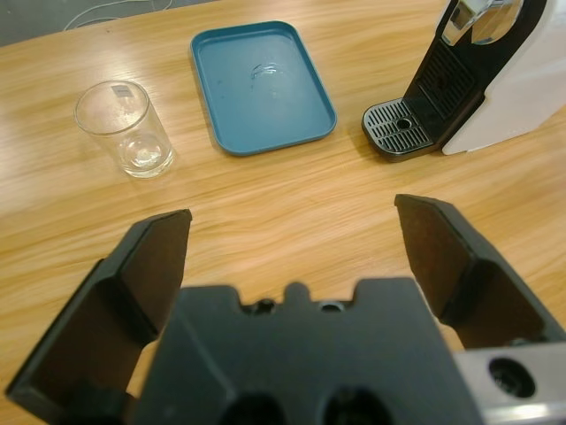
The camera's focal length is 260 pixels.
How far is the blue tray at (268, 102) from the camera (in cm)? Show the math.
True size ≈ 17.0 cm
Opposite edges: (206, 100), (315, 70)
Apparent size = √((315 - 206)² + (100 - 70)²) = 113 px
Distance from the camera = focal length · true size / apparent size = 260 · 17.0 / 113 = 39.1 cm
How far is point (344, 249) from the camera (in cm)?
30.9
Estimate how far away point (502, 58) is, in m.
0.228
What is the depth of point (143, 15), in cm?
42.6
